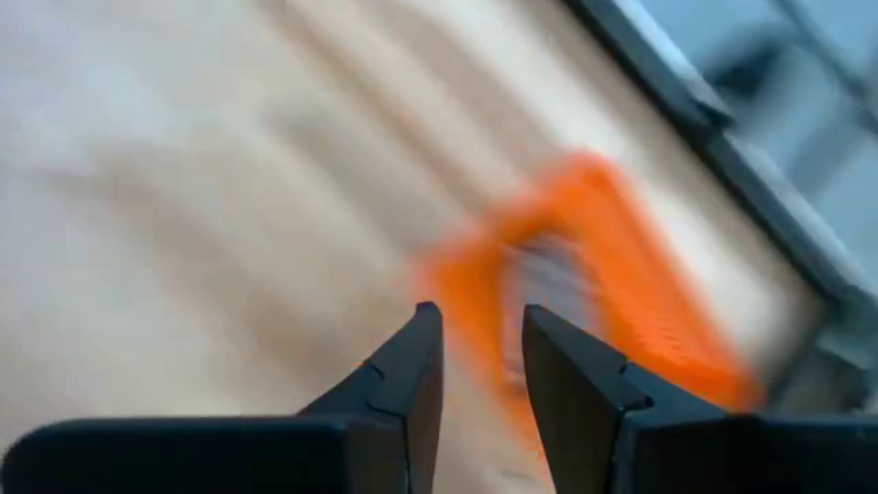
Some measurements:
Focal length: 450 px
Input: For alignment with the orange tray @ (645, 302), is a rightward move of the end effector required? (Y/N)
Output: Y
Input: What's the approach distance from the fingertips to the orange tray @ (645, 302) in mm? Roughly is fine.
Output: 134 millimeters
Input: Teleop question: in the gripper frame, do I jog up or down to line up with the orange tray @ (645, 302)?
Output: down
